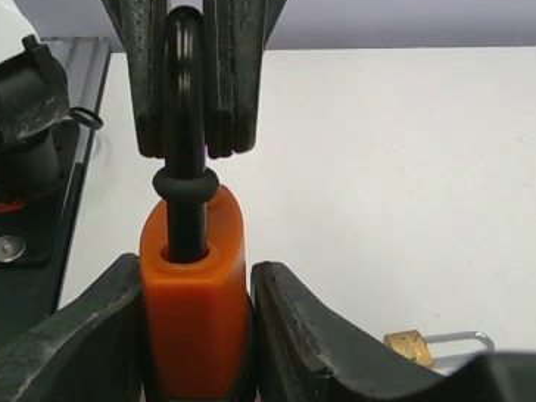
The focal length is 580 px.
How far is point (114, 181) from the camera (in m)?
0.572
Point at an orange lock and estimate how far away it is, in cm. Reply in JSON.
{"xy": [195, 301], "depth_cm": 10.4}
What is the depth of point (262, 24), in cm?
10.0
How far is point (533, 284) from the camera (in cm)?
47.2
